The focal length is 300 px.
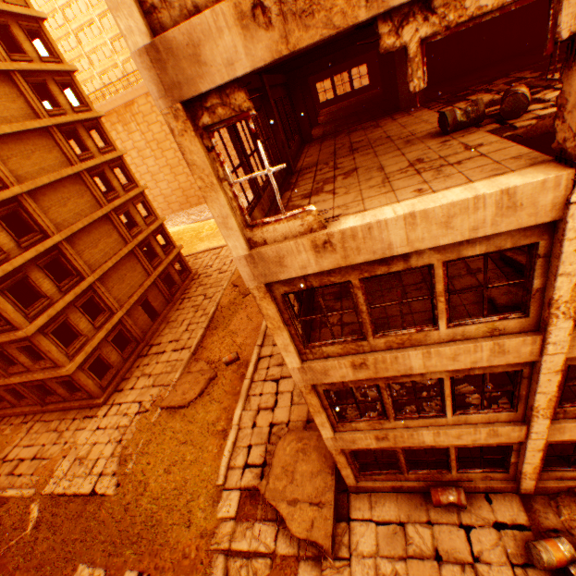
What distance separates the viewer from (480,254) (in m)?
4.79

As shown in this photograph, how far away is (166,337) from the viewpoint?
23074 millimetres

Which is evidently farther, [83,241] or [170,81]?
[83,241]

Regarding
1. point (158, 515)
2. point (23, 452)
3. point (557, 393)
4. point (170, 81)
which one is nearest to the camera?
point (170, 81)

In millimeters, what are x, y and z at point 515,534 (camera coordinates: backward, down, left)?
(-7941, 6686, -6162)

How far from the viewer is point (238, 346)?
18.2 meters

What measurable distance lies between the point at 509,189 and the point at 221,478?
518 inches

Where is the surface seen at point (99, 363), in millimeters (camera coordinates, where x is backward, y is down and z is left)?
(-22580, 5770, 14306)

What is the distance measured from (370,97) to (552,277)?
808 inches

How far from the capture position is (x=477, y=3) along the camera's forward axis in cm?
314

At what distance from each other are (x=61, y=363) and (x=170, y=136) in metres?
41.5

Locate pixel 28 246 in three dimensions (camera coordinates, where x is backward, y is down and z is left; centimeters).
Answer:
(-1693, -235, 1474)

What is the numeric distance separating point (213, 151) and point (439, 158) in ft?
14.8

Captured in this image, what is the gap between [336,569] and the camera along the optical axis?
8.59m

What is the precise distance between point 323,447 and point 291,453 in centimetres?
125

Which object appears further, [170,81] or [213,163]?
[213,163]

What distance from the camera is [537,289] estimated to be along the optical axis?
4.96 m

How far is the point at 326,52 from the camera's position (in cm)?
901

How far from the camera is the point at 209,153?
4397 millimetres

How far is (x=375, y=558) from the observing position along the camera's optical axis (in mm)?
8462

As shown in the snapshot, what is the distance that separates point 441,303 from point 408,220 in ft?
6.18

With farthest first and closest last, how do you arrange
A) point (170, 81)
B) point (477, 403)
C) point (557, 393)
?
point (477, 403) → point (557, 393) → point (170, 81)

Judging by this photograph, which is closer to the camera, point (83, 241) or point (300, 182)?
point (300, 182)
